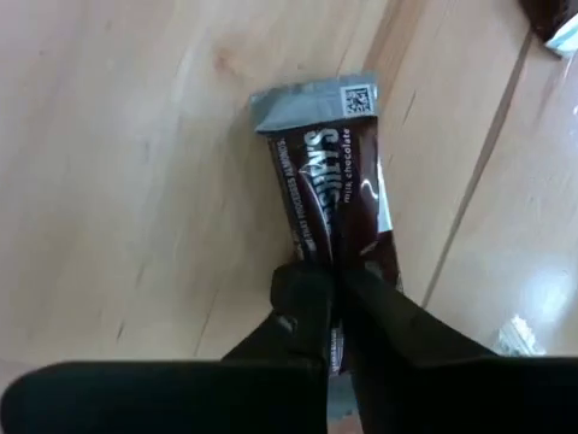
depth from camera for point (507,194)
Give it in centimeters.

11.2cm.

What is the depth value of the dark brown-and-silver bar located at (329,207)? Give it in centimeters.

9.3cm.

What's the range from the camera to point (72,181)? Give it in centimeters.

9.1cm.

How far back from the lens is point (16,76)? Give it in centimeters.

8.7cm.

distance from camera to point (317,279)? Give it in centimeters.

9.1cm.

